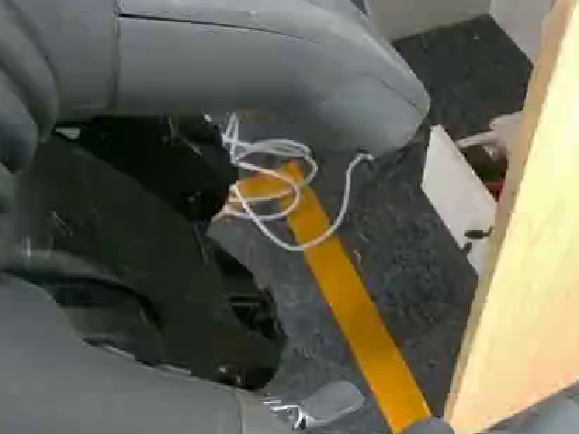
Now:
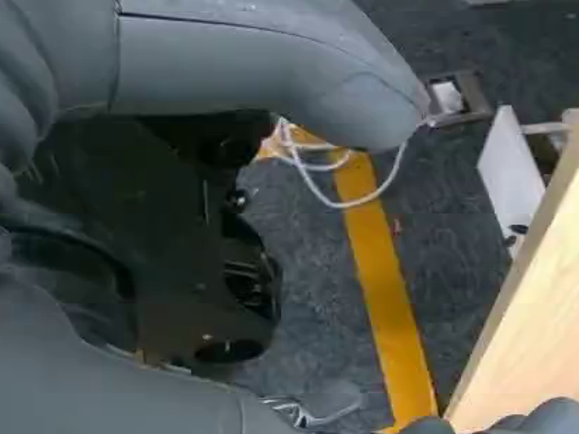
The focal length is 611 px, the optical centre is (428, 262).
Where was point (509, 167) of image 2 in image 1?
[452, 181]
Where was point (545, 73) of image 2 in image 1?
[464, 92]
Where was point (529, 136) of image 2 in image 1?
[463, 150]
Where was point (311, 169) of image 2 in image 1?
[265, 219]
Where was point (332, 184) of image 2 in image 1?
[288, 230]
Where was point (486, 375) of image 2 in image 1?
[478, 363]
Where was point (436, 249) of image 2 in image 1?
[399, 270]
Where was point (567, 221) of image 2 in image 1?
[529, 191]
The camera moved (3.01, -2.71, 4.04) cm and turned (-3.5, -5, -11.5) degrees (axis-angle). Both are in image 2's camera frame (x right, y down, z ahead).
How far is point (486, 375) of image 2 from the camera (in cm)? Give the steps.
In image 1: (478, 363)
Lens distortion: small
Without the rotation = (478, 363) rotated by (3.5, 5, 11.5) degrees = (514, 339)
Disparity in y = 339 − 375 = -36 px
Pixels from centre = 339 − 262 = 77 px
Depth = (focal length × move down − pixels from centre × move ahead) ÷ disparity = (611 × (-2.71) − 77 × 4.04) ÷ (-36) = (-1655.81 − 311.08) ÷ (-36) = -1966.89 ÷ (-36) = 54.6 cm
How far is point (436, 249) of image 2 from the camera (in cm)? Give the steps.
In image 1: (399, 270)
Lens distortion: small
Without the rotation = (399, 270) rotated by (3.5, 5, 11.5) degrees = (455, 232)
Disparity in x = 455 − 436 = 19 px
Pixels from centre = 455 − 428 = 27 px
Depth = (focal length × move right − pixels from centre × move ahead) ÷ disparity = (611 × 3.01 − 27 × 4.04) ÷ 19 = (1839.11 − 109.08) ÷ 19 = 1730.03 ÷ 19 = 91.1 cm
